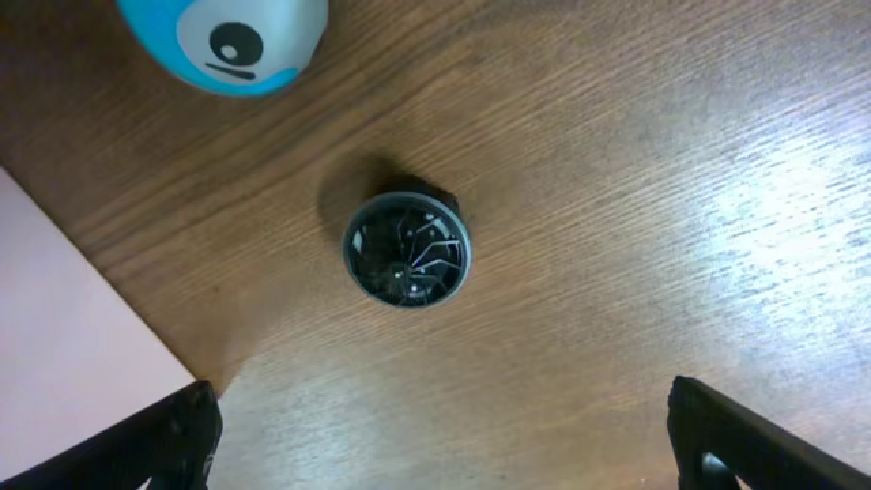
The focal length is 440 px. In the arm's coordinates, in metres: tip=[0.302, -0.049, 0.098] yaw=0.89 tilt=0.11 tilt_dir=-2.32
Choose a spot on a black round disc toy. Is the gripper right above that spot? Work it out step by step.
Black round disc toy: at (406, 245)
Going straight down, the gripper lands at: (457, 243)
Gap right in the picture ~ -0.021 m
Gap up in the picture ~ -0.001 m
Picture right, in the arm's axes = (cos(yaw), sin(yaw)) = (cos(0.89), sin(0.89)) = (0.629, 0.777)
Picture up, in the arm's axes = (-sin(yaw), cos(yaw)) = (-0.777, 0.629)
Move = gap right * picture right + gap up * picture up = -0.021 * (0.629, 0.777) + (-0.001) * (-0.777, 0.629) = (-0.012, -0.017) m
Target = tip + move = (0.302, -0.049) + (-0.012, -0.017) = (0.290, -0.066) m
Distance to move = sqrt((-0.012)**2 + (-0.017)**2) = 0.021 m
Lined up (within 0.02 m)? 0.021 >= 0.02, so no
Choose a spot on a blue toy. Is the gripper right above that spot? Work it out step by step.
Blue toy: at (234, 45)
Going straight down, the gripper lands at: (457, 243)
Gap right in the picture ~ -0.062 m
Gap up in the picture ~ 0.071 m
Picture right, in the arm's axes = (cos(yaw), sin(yaw)) = (cos(0.89), sin(0.89)) = (0.629, 0.777)
Picture up, in the arm's axes = (-sin(yaw), cos(yaw)) = (-0.777, 0.629)
Move = gap right * picture right + gap up * picture up = -0.062 * (0.629, 0.777) + 0.071 * (-0.777, 0.629) = (-0.094, -0.004) m
Target = tip + move = (0.302, -0.049) + (-0.094, -0.004) = (0.208, -0.053) m
Distance to move = sqrt((-0.094)**2 + (-0.004)**2) = 0.094 m
Lined up (within 0.02 m)? 0.094 >= 0.02, so no
